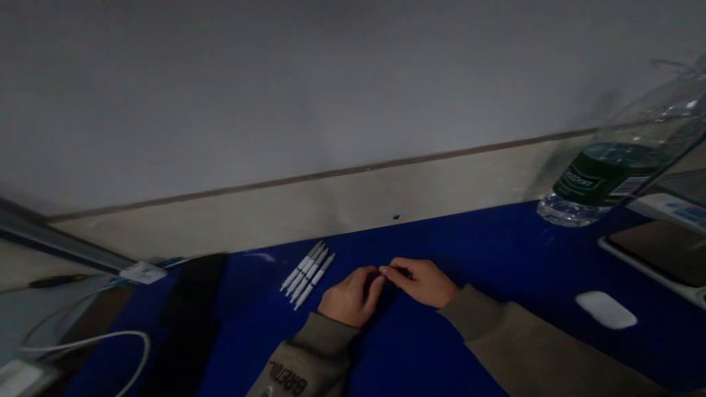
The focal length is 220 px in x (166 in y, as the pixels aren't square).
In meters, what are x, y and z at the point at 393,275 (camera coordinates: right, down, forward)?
(0.060, 0.149, 0.308)

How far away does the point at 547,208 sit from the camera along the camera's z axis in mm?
412

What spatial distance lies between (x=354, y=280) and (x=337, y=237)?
0.630 feet

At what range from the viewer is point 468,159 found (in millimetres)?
395

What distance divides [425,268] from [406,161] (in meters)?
0.229

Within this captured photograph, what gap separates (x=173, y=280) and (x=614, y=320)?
736mm

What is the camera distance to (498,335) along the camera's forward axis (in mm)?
218

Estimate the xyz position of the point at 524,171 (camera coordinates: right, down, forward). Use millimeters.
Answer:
(350, -72, 436)

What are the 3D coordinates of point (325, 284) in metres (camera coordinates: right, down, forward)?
(-0.048, 0.201, 0.379)

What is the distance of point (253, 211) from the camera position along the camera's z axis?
43.7cm

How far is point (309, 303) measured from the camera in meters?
0.354

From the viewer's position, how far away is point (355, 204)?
44.3 cm

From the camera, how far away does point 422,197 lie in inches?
17.69

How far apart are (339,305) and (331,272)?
0.123 metres

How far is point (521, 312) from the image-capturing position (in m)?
0.230

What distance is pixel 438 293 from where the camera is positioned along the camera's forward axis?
0.270 m
